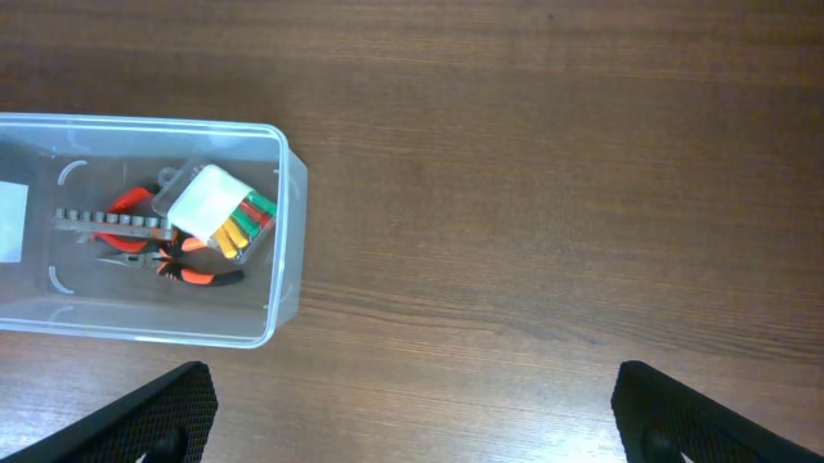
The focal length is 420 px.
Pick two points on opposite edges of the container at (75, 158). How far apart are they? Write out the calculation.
Physical size: about 18.9 cm
Opposite edges: (144, 340), (155, 119)
Size in the image = sqrt((155 - 144)^2 + (340 - 119)^2) = 221 px
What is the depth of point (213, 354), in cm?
44.0
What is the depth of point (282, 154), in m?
0.349
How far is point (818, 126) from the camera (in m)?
0.415
